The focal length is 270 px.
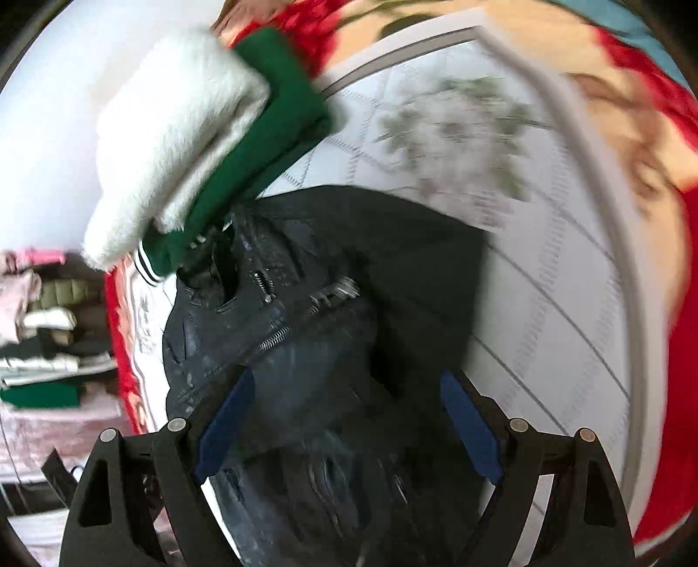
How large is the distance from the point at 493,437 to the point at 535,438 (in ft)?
0.048

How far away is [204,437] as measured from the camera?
62 millimetres

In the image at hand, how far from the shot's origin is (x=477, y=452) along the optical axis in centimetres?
7.0

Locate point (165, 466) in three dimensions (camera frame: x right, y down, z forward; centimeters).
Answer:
(-4.5, 4.4, 4.7)

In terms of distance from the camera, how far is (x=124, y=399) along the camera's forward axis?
0.559 m

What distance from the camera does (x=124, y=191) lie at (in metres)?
0.197

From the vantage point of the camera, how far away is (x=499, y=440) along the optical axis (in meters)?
0.060

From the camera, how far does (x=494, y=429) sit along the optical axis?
0.065 m

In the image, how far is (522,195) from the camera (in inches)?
5.97

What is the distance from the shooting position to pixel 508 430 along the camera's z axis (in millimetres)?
63

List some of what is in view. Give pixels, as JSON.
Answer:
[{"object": "bed", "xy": [567, 284]}, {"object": "metal zipper", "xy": [279, 332]}, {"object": "jacket", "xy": [349, 271]}, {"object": "green garment", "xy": [271, 131]}]

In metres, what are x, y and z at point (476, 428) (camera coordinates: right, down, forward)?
(0.046, 0.044, 0.074)
